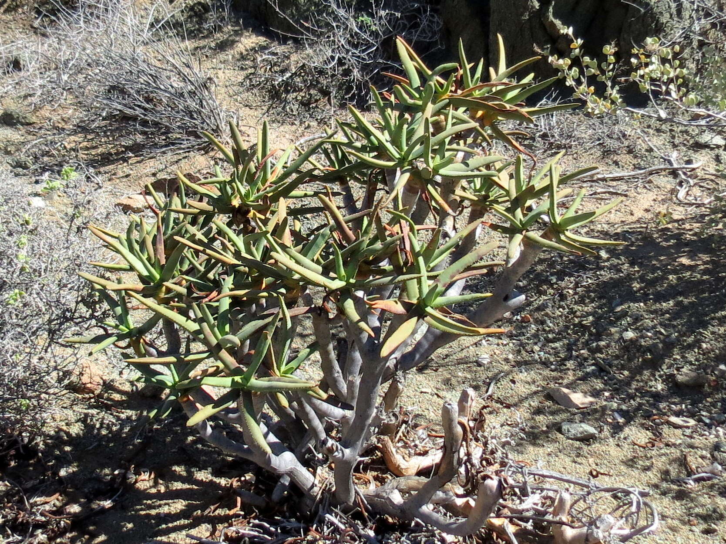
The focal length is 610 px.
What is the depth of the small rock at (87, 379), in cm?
272.3
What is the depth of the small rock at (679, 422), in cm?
253.3
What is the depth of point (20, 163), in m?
5.102
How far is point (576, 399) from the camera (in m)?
2.713
